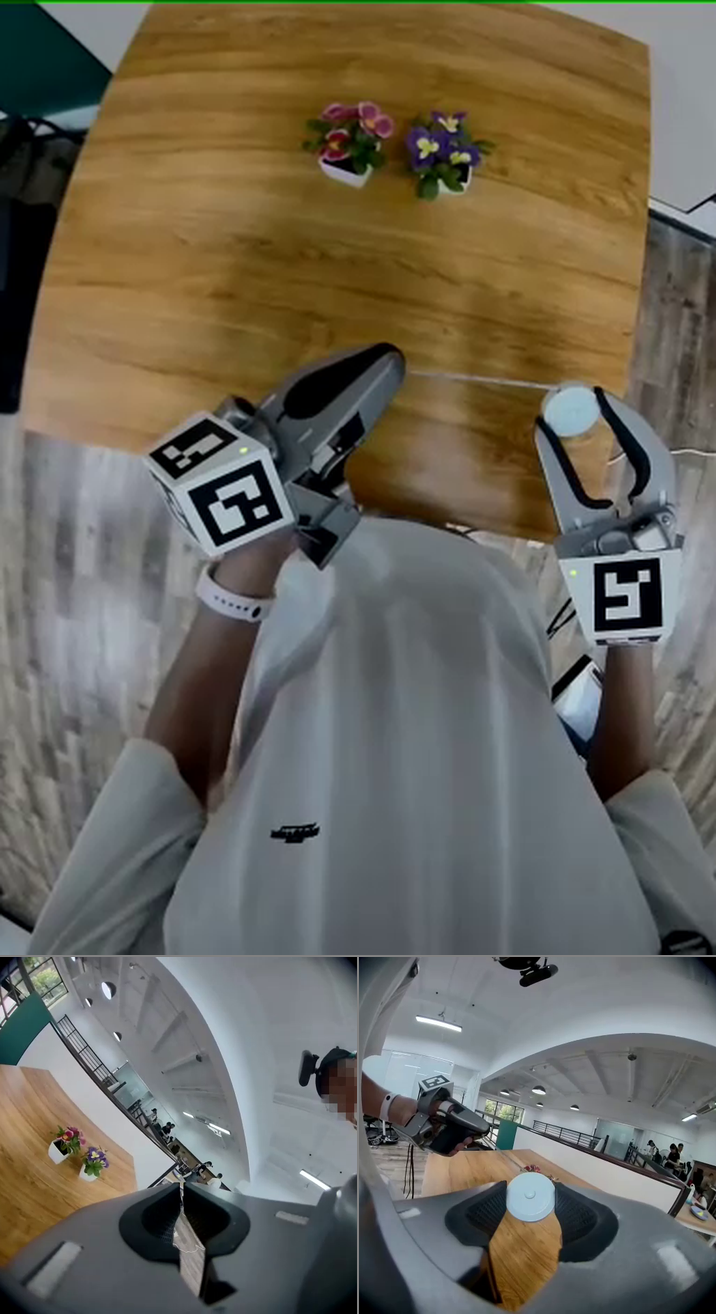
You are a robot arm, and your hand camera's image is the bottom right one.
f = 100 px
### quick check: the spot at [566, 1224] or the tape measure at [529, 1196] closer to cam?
spot at [566, 1224]

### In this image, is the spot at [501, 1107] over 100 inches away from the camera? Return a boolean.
True

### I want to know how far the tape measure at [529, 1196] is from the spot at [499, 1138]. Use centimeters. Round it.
184

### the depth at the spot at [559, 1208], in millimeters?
85

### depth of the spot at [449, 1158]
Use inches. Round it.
22

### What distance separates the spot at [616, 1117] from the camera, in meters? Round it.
4.60

